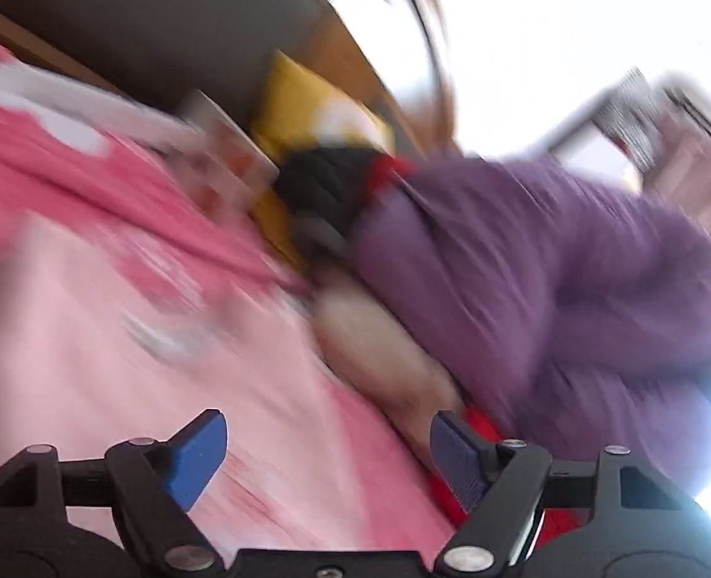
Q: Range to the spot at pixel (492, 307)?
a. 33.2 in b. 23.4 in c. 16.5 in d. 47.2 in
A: b. 23.4 in
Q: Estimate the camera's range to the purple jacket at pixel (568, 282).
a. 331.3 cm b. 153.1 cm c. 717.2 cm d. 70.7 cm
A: d. 70.7 cm
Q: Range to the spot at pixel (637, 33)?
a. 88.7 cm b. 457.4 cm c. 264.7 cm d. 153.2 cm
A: d. 153.2 cm
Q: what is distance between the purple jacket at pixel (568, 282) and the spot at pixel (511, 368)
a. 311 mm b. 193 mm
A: b. 193 mm
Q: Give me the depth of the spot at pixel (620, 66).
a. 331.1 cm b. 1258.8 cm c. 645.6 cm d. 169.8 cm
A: d. 169.8 cm
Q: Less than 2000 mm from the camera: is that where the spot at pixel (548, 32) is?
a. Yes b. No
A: a. Yes
